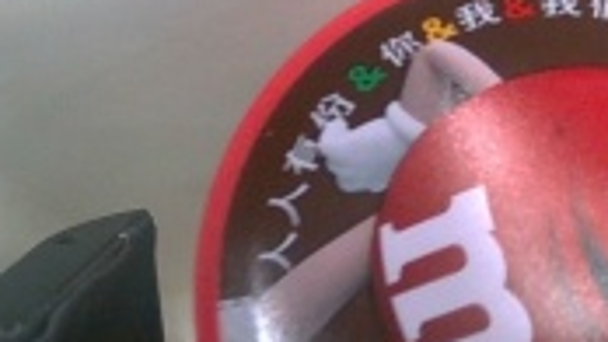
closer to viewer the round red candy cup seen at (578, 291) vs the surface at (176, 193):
the round red candy cup seen at (578, 291)
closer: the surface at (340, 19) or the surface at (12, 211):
the surface at (340, 19)
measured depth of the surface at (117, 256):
8.1 cm
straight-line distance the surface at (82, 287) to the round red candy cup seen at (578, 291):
4.5 cm
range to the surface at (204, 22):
8.3 cm
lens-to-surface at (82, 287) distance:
7.4 cm
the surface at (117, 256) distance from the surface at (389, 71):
3.4 cm
